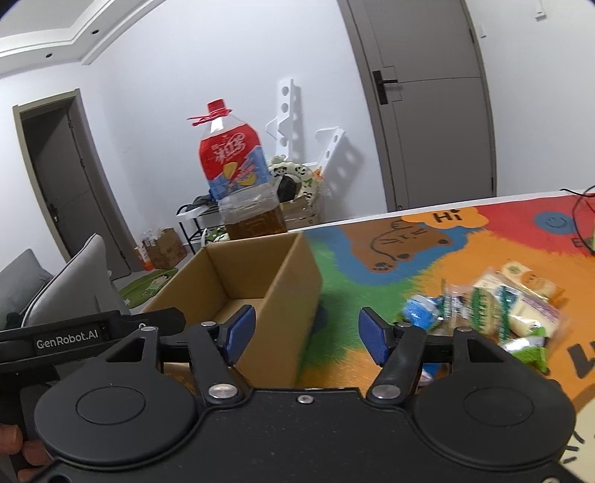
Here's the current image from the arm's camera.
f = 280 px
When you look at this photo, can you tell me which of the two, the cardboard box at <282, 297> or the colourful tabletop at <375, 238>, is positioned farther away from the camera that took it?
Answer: Probably the colourful tabletop.
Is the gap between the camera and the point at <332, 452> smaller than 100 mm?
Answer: Yep.
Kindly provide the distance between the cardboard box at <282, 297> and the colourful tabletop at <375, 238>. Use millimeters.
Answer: Just about 271 mm.
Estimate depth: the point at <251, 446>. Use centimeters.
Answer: Somewhere near 4.1 cm.
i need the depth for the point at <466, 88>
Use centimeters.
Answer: 138.4 cm.
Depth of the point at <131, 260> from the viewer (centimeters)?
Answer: Estimated at 248.5 cm.
